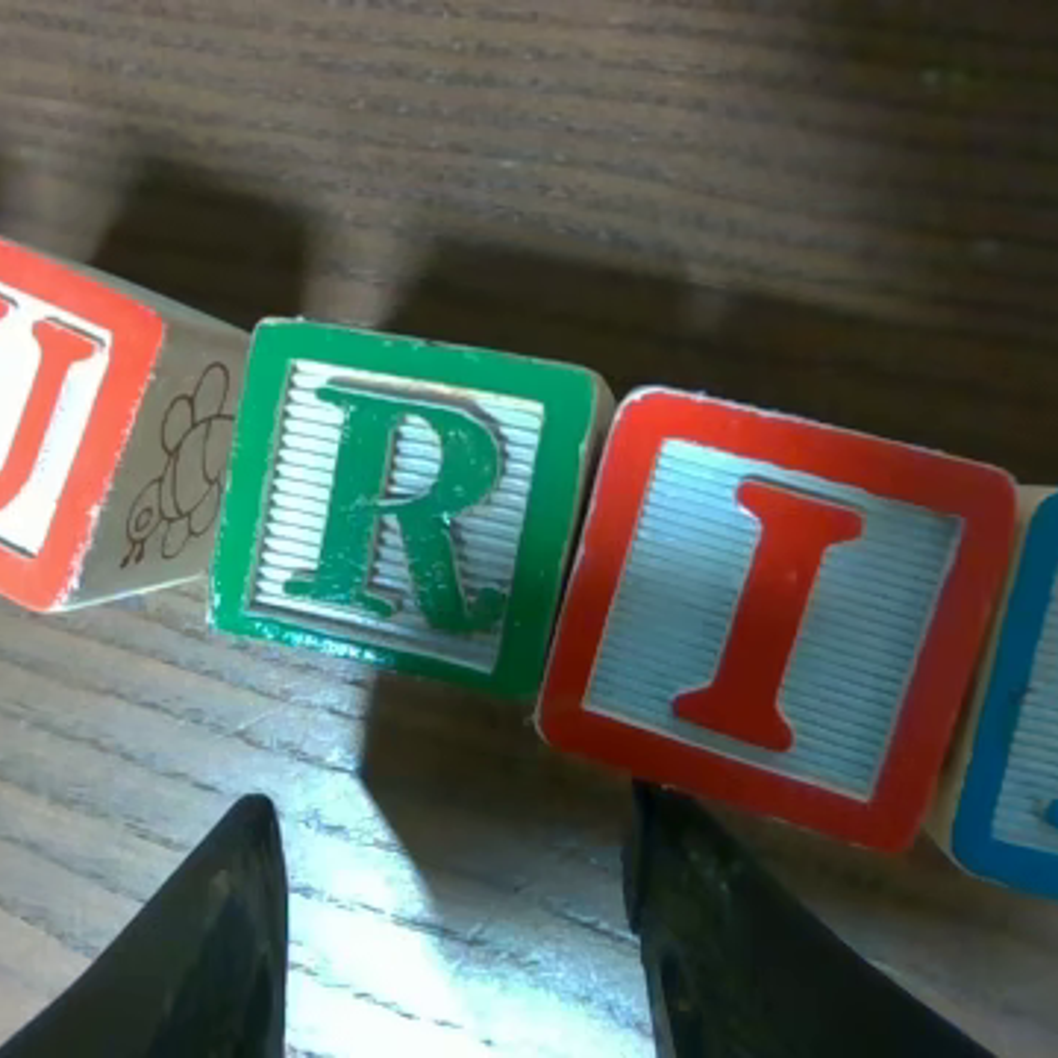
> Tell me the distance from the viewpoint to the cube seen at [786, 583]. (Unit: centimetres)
Somewhere near 7.3 cm.
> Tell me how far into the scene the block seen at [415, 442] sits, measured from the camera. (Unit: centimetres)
Close to 8.0 cm.
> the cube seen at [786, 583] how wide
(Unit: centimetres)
It measures about 3.0 cm.
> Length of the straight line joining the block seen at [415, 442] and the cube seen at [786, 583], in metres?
0.031 m or so.
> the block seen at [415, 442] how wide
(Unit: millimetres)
It measures about 30 mm.
